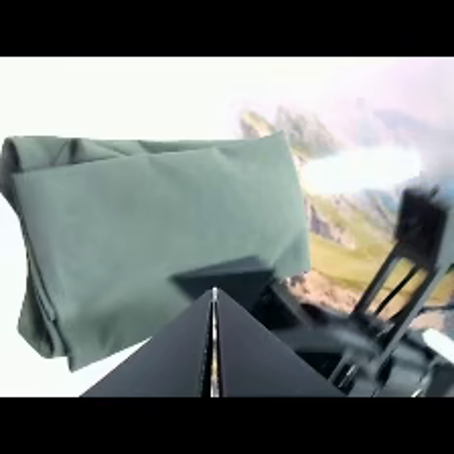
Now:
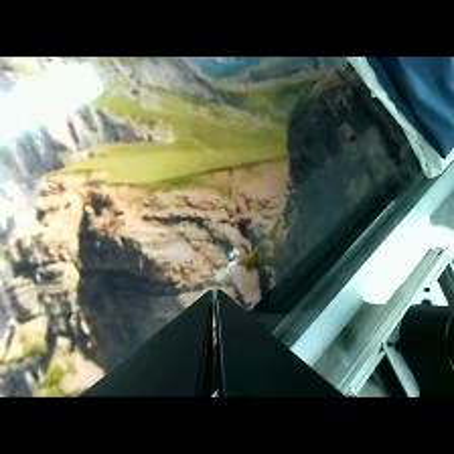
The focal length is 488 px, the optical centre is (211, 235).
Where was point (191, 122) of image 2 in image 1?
[368, 239]
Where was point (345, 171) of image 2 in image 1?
out of view
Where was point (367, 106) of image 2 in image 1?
out of view
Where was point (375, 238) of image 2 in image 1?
out of view
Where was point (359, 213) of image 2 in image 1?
out of view
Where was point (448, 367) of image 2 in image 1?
out of view
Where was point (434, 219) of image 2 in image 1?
out of view
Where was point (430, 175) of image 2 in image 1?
out of view
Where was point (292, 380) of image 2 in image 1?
on the gripper
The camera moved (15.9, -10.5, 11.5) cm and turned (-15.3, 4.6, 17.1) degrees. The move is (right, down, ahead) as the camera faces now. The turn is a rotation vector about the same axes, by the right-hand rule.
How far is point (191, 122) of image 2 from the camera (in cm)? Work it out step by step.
In image 1: (368, 239)
Lens distortion: small
Without the rotation = (368, 239) rotated by (15.3, -4.6, -17.1) degrees = (307, 67)
Disparity in x = 307 − 191 = 116 px
Pixels from centre = 307 − 211 = 96 px
Depth = (focal length × move right − pixels from centre × move ahead) / disparity = (488 × 15.9 − 96 × 11.5) / 116 = (7759.2 − 1104) / 116 = 6655.2 / 116 = 57.4 cm
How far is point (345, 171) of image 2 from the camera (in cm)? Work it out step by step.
In image 1: out of view, so can't triangulate
Depth ≈ 72.2 cm
